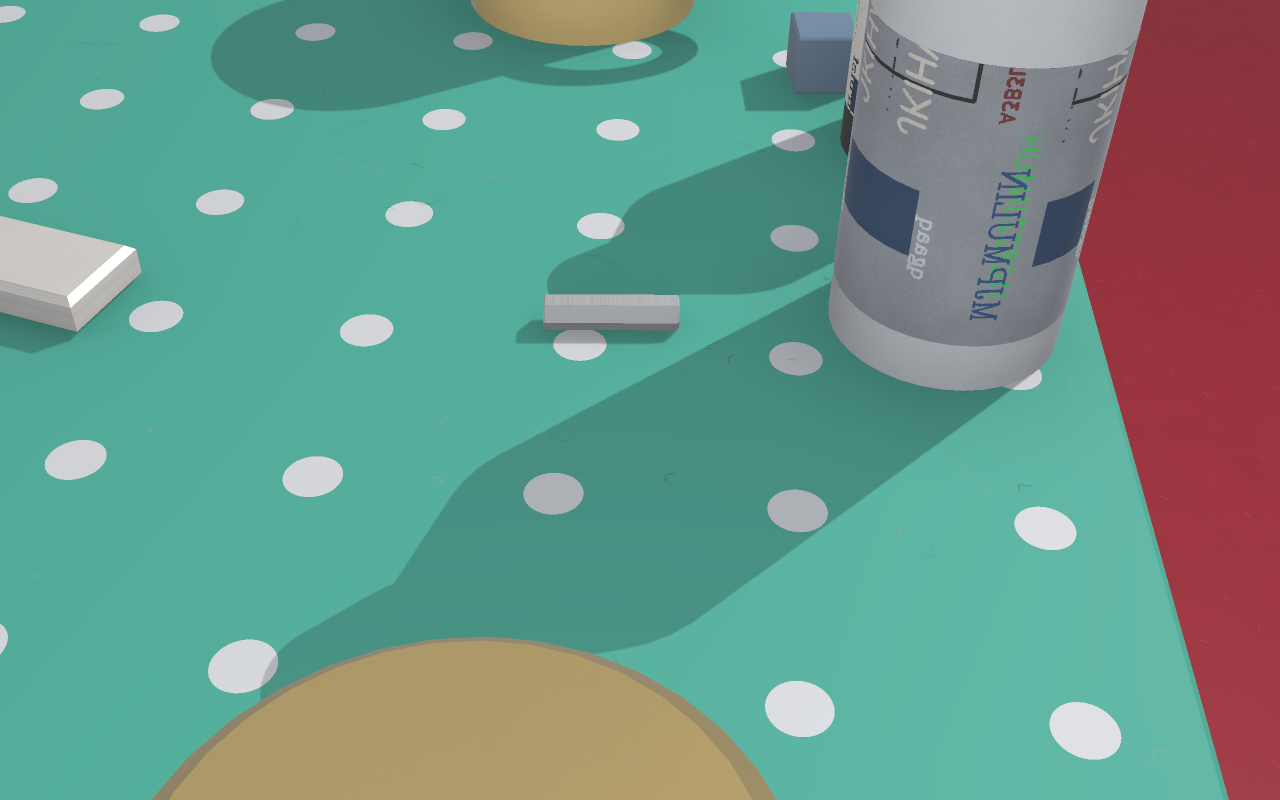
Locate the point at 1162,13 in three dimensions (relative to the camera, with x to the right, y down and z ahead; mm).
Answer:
(986, -729, 2698)

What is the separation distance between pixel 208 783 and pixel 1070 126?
0.833 ft

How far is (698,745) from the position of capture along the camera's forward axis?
0.520 feet

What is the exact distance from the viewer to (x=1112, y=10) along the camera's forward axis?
1.037ft

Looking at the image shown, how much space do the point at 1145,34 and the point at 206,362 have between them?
2.563m

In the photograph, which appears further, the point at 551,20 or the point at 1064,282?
the point at 551,20

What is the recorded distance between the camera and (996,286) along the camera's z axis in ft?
1.177

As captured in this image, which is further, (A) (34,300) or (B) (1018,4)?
(A) (34,300)

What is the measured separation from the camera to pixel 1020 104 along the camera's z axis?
0.326m

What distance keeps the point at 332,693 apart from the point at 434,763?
16mm

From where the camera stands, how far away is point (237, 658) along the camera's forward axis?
30.6 cm

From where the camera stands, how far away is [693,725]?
161 mm

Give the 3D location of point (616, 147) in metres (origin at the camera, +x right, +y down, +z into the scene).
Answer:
(-0.008, -0.084, 0.473)

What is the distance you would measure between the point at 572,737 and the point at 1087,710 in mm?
176

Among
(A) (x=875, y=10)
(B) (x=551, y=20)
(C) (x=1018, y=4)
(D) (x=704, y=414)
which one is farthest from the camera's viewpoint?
(B) (x=551, y=20)

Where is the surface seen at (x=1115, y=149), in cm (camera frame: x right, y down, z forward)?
(76.6, -40.4, 230.3)

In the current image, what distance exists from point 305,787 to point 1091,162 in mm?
261

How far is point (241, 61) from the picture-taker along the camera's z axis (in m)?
0.513

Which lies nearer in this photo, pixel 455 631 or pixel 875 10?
pixel 455 631

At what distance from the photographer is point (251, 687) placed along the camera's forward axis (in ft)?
0.984

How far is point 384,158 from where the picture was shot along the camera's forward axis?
464mm

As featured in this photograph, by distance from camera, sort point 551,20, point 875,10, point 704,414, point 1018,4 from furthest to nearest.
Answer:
point 551,20 > point 704,414 > point 875,10 > point 1018,4

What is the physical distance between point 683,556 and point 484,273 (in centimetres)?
12.5
